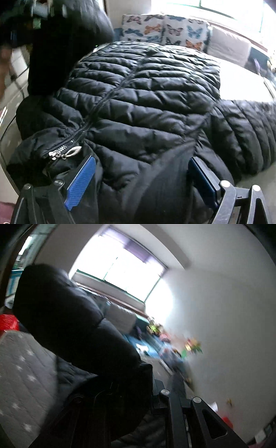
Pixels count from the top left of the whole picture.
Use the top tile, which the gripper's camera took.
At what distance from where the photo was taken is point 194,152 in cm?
13.4

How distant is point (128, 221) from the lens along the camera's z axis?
0.086m

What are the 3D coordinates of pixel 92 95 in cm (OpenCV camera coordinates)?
(-8.9, -3.2, 23.0)

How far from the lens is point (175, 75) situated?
248mm

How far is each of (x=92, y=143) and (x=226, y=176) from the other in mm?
181

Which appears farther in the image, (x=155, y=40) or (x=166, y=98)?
(x=155, y=40)

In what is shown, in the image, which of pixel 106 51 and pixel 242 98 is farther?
pixel 106 51

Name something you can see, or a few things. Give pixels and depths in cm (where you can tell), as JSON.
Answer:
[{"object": "black quilted puffer jacket", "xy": [140, 107], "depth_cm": 20.1}, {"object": "grey bed", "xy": [248, 78]}]

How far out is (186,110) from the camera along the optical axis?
0.605ft

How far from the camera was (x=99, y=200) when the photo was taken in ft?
0.342

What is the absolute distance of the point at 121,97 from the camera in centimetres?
22.1

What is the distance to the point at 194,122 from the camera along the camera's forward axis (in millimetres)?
167

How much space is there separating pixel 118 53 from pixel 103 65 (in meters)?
0.098

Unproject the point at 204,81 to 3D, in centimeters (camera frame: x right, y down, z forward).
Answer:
(13.9, -6.6, 23.2)

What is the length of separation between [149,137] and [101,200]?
3.82 inches

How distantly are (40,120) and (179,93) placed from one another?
25.4 centimetres

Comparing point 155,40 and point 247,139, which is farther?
point 155,40

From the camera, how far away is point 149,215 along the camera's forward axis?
0.087m
